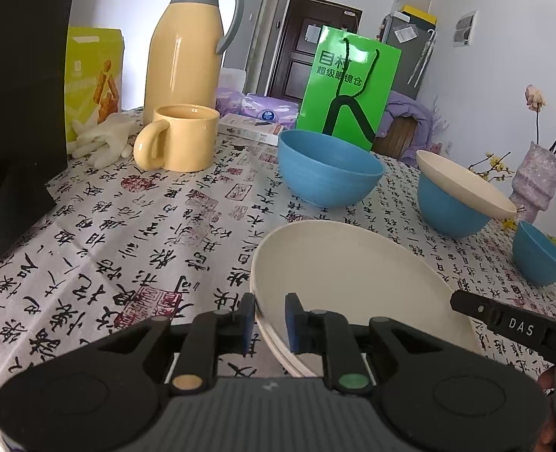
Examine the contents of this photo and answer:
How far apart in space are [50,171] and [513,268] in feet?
2.43

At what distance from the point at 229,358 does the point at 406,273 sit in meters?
0.17

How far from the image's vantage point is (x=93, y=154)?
13.07 inches

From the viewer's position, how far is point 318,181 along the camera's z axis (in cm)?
32.0

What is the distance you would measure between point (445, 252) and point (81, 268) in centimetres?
43.9

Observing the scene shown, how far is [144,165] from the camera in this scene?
0.31 m

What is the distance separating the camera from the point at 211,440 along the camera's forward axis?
4.0cm

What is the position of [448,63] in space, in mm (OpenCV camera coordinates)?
(1524, -1454, 1895)

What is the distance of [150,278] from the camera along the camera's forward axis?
0.21 meters

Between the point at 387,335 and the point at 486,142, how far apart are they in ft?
5.84

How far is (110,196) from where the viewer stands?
10.96 inches

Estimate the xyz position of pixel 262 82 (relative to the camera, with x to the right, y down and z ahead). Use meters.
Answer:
(-0.229, -2.242, 4.063)

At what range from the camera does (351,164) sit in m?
0.41

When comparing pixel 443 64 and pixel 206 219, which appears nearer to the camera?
pixel 206 219

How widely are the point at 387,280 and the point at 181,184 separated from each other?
0.26 metres

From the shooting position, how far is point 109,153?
0.34 meters

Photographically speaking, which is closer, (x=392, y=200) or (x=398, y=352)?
(x=398, y=352)

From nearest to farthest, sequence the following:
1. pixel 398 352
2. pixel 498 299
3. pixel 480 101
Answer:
pixel 398 352
pixel 498 299
pixel 480 101

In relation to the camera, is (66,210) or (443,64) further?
(443,64)

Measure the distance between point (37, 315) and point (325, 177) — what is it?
0.31 metres

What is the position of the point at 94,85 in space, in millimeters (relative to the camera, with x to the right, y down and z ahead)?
(-295, -230, 350)

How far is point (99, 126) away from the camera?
36.8 centimetres

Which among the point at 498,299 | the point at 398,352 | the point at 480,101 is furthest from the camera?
the point at 480,101
